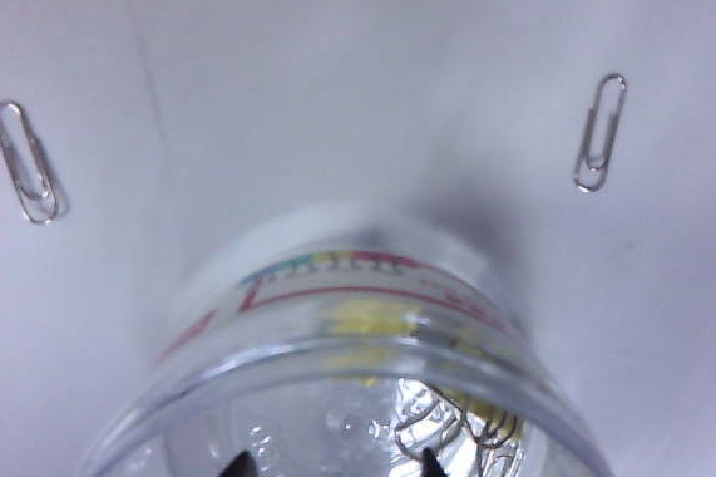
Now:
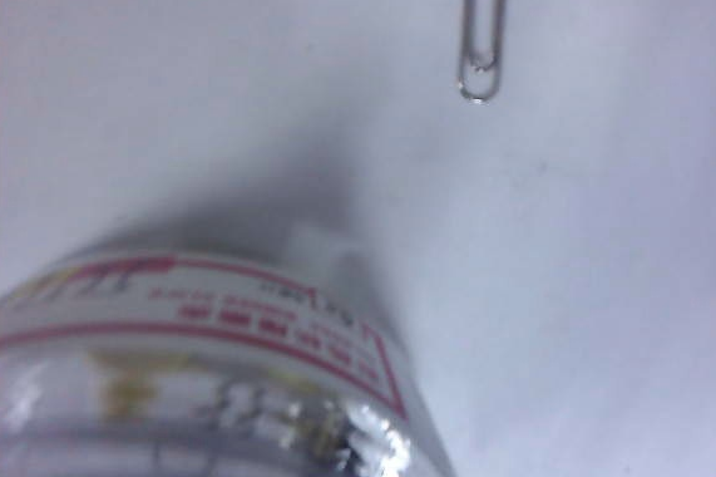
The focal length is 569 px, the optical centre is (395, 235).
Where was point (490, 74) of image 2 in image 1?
[600, 173]
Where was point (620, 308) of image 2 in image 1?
[677, 367]
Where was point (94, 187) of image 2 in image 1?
[304, 218]
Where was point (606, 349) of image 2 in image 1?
[662, 399]
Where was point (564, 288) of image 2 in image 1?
[634, 343]
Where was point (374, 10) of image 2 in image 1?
[521, 118]
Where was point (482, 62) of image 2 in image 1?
[595, 163]
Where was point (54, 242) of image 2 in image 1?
[268, 253]
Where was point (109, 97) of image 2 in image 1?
[328, 157]
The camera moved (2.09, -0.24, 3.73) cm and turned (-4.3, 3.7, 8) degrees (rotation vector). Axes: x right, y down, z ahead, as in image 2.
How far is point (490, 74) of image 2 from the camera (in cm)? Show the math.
Same point in image 1: (600, 173)
Lens distortion: small
Without the rotation = (600, 173) rotated by (4.3, -3.7, -8) degrees = (548, 106)
Disparity in x = 548 - 490 = 58 px
Pixels from centre = 548 - 395 = 153 px
Depth = (focal length · move right - pixels from centre · move ahead) / disparity = (569 · 2.09 - 153 · 3.73) / 58 = (1189.21 - 570.69) / 58 = 618.52 / 58 = 10.7 cm
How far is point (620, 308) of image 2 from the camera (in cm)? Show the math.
Same point in image 1: (677, 367)
Lens distortion: small
Without the rotation = (677, 367) rotated by (4.3, -3.7, -8) degrees = (642, 283)
Disparity in y = 283 - 308 = -25 px
Pixels from centre = 283 - 235 = 48 px
Depth = (focal length · move down - pixels from centre · move ahead) / disparity = (569 · (-0.24) - 48 · 3.73) / (-25) = (-136.56 - 179.04) / (-25) = -315.6 / (-25) = 12.6 cm
